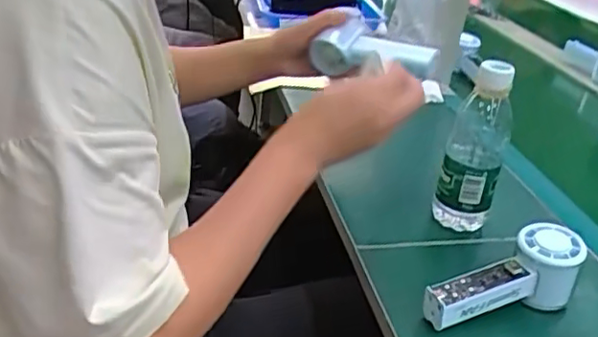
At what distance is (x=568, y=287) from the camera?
1.849 ft

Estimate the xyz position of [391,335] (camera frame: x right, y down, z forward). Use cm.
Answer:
(7.8, 14.2, 52.6)

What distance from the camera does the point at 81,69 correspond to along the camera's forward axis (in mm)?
394

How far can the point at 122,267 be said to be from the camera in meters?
0.437

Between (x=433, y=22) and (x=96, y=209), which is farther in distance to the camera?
(x=433, y=22)

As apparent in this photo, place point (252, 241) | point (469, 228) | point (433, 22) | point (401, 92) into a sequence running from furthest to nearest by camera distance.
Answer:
point (433, 22)
point (469, 228)
point (401, 92)
point (252, 241)

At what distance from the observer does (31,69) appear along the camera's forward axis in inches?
14.91

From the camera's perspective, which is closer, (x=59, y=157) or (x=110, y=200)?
(x=59, y=157)

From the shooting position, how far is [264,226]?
0.543 meters

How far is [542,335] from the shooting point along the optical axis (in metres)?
0.552

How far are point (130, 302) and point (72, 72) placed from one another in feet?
0.545

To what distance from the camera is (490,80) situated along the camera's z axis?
2.059 ft

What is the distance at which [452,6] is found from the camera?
1.047 m

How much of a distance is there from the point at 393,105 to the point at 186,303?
27.2 cm

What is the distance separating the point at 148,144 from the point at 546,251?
1.181 ft

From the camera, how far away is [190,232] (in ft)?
1.759

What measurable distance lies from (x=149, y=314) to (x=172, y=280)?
31mm

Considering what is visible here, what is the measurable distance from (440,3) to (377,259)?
65.9 centimetres

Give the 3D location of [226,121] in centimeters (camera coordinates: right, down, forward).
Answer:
(-17.0, -11.1, 145.9)

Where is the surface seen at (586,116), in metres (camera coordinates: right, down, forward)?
(0.608, -0.111, 1.315)

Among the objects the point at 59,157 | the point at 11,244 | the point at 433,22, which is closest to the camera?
the point at 59,157

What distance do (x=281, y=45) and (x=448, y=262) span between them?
14.89 inches
